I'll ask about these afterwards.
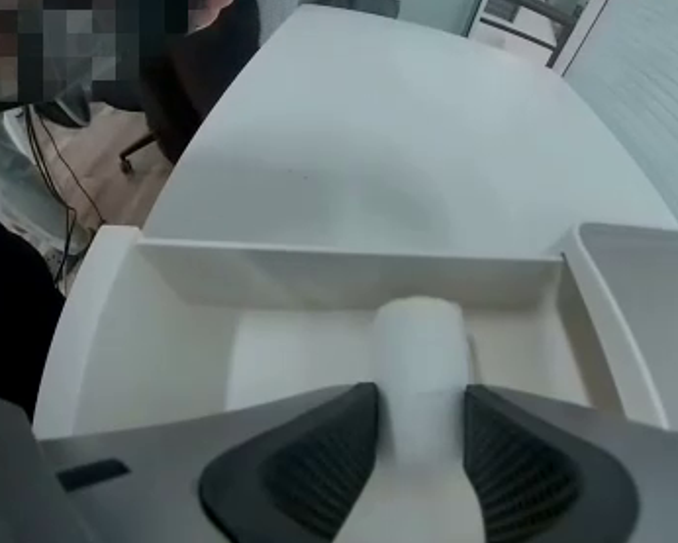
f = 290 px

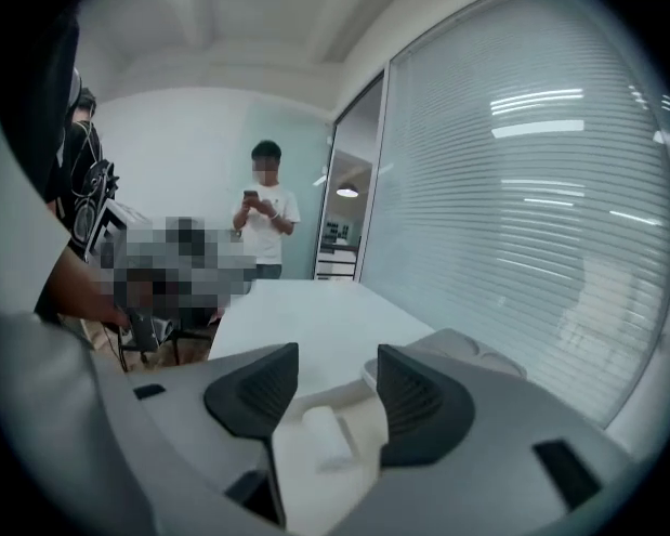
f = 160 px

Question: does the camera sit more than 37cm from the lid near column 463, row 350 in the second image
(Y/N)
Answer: N

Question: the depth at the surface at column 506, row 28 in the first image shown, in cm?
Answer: 134cm

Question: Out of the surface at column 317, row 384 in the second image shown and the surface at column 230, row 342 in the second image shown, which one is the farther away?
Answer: the surface at column 230, row 342 in the second image shown

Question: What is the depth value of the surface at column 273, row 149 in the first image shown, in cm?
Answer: 24cm

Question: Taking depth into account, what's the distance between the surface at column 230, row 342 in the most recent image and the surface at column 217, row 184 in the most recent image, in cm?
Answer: 143cm

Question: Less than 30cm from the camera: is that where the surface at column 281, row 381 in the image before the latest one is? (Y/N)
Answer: Y

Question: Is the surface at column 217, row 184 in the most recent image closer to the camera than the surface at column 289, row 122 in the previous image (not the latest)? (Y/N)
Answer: N

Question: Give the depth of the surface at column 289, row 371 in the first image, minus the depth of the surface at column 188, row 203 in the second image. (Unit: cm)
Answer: -90cm

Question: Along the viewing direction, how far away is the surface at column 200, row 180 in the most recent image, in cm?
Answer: 105cm

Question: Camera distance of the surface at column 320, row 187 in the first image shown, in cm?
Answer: 22cm

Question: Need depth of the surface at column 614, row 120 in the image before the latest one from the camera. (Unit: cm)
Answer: 35cm

